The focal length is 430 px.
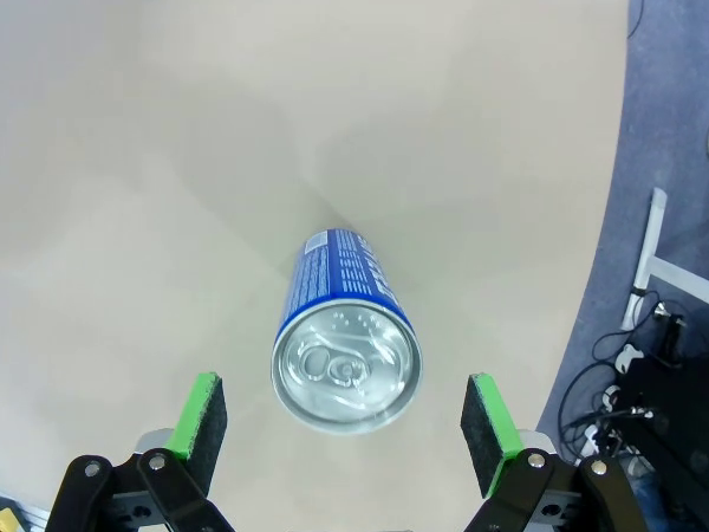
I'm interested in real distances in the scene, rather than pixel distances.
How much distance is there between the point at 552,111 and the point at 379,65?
0.120 meters

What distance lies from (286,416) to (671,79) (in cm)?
161.8

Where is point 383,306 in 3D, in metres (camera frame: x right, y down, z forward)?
(0.009, 0.013, 0.137)

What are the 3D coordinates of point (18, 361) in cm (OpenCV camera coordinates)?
(-28.0, 7.7, 27.0)

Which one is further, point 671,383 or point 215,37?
point 671,383

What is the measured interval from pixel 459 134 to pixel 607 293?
1.321 m

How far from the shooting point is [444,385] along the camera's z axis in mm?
299

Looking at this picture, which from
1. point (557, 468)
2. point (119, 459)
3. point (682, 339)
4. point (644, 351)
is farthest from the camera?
point (644, 351)

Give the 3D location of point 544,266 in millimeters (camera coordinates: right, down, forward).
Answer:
(134, 0, 281)

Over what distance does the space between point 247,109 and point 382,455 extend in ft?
0.879

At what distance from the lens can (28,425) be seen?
286 mm

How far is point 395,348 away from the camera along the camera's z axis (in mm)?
140

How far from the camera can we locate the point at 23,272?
0.830 feet

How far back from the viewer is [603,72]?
24.9 cm

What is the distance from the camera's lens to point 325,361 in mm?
141

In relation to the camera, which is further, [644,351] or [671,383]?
[644,351]

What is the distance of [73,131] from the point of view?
233 mm

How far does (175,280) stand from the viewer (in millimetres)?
264

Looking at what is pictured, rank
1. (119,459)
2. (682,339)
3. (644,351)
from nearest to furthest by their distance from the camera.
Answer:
(119,459) → (682,339) → (644,351)

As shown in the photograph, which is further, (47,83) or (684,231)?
(684,231)

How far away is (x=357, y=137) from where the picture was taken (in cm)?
25.2

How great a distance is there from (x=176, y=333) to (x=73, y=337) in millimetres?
89

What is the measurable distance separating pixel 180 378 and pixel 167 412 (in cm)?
3.4
